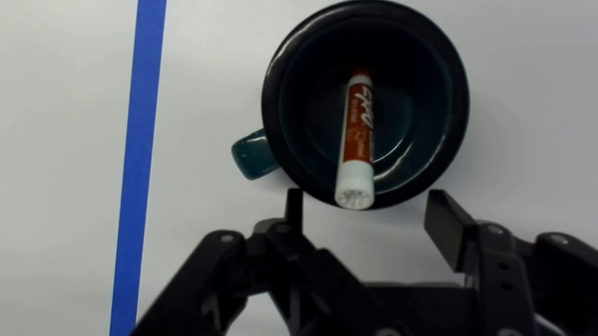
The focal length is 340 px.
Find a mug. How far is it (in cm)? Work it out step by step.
Pixel: (370, 34)
Edge pixels: (268, 66), (457, 151)
Apparent span = √((457 - 268)² + (151 - 66)²) = 207 px
Real span ≈ 10.2 cm
Depth = focal length × real span / apparent span = 340 × 10.2 / 207 = 16.8 cm
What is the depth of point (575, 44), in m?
0.24
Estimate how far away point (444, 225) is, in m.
0.14
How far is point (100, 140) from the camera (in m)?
0.29
